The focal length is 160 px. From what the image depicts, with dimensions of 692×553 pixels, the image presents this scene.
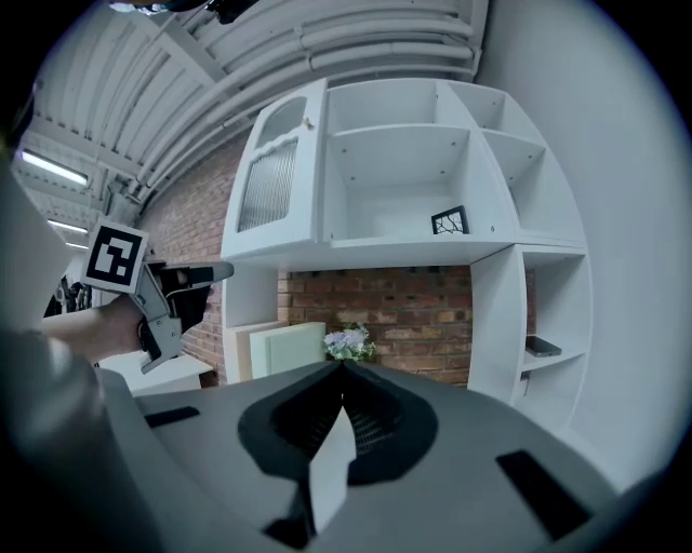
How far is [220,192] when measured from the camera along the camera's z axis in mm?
863

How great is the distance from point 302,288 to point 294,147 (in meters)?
0.486

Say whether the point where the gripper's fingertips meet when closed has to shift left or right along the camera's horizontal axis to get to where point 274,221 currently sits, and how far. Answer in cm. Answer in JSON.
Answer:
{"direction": "left", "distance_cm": 14.4}

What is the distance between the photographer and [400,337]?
53.9 cm

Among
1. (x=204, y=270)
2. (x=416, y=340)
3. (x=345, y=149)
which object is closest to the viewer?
(x=204, y=270)

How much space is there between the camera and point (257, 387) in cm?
6.4

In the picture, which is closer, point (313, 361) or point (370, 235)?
point (313, 361)

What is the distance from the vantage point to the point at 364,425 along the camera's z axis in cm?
7.8

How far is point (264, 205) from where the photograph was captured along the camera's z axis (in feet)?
1.148

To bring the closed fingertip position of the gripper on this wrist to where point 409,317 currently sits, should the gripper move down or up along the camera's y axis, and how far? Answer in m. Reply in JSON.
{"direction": "down", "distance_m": 0.078}

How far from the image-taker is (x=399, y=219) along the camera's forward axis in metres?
0.524

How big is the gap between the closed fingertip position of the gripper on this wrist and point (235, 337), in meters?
0.349

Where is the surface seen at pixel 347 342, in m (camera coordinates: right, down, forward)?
(0.002, 0.173, 0.427)

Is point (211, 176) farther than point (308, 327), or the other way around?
point (211, 176)

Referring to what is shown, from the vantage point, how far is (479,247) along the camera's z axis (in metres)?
0.286

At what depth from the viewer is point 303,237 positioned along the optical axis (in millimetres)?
284

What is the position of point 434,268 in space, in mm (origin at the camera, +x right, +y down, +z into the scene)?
(308, -38, 537)

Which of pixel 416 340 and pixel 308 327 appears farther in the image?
pixel 416 340

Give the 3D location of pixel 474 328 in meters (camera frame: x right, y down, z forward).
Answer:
(0.389, 0.152, 0.415)

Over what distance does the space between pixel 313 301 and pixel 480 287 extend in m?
0.567

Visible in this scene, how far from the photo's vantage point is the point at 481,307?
14.88 inches

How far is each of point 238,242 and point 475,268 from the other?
0.650 meters

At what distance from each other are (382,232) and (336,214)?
0.185 m

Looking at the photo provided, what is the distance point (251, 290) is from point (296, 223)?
0.971 feet

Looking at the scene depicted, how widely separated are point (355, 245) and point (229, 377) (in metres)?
0.455

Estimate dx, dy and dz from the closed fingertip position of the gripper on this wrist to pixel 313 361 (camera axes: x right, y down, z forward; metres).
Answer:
(-0.091, 0.186, 0.336)

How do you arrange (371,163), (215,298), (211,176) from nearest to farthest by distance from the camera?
(371,163) → (215,298) → (211,176)
